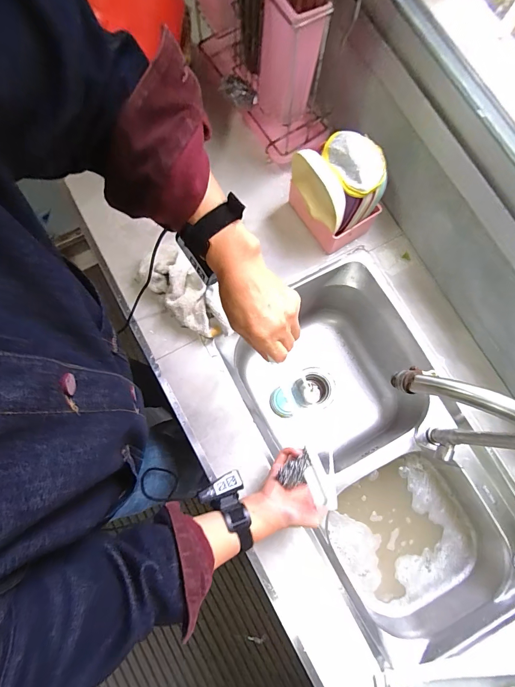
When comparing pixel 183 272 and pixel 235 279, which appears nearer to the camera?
pixel 235 279

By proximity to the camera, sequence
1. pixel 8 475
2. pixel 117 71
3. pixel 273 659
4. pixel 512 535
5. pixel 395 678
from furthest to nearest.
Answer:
1. pixel 273 659
2. pixel 512 535
3. pixel 395 678
4. pixel 117 71
5. pixel 8 475

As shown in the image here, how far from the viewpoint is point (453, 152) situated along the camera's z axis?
58.7cm

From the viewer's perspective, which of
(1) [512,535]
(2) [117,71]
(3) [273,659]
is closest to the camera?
(2) [117,71]

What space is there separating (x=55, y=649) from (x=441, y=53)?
83.1 centimetres

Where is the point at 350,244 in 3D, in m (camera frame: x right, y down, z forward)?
(0.196, -0.198, 0.744)

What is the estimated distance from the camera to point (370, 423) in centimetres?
79.7

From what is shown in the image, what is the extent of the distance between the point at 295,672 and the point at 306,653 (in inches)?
34.71

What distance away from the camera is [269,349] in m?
0.391

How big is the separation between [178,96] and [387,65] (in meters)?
0.497

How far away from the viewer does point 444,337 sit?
27.53 inches

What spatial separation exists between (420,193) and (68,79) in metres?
0.604

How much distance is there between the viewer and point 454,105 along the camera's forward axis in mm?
568

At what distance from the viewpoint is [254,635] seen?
116.0 cm

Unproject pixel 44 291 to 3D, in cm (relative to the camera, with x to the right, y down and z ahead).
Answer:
(-15.6, -3.4, 24.9)

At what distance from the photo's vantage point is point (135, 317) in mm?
684

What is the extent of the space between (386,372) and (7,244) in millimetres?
778

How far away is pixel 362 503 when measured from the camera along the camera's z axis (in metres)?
0.687

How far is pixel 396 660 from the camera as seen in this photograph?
515 mm

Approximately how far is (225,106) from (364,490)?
0.918 metres

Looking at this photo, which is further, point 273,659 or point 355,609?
point 273,659

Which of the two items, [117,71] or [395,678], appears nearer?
[117,71]

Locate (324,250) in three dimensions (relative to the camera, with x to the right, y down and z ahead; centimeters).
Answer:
(13.9, -18.3, 73.3)
